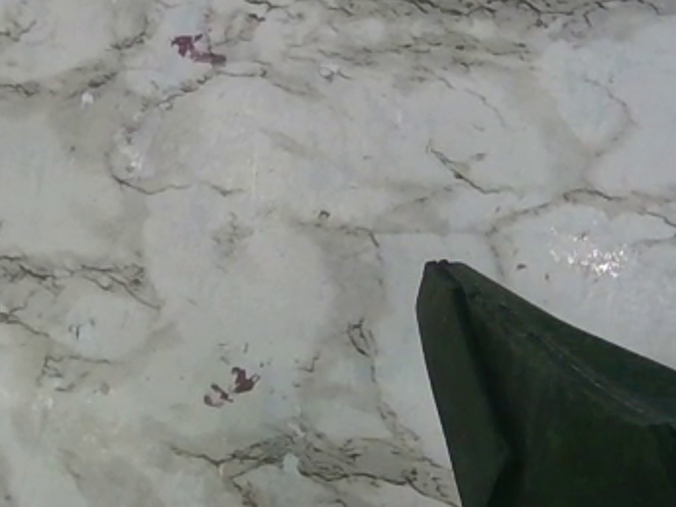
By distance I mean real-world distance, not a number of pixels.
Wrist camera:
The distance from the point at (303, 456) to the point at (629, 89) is 17 cm.
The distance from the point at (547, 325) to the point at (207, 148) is 21 cm.
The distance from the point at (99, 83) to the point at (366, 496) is 19 cm.
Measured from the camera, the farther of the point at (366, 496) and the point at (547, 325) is the point at (366, 496).
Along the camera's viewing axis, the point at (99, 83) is 31 cm out.
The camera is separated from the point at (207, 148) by 30 cm.
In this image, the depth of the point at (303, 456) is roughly 28 cm.
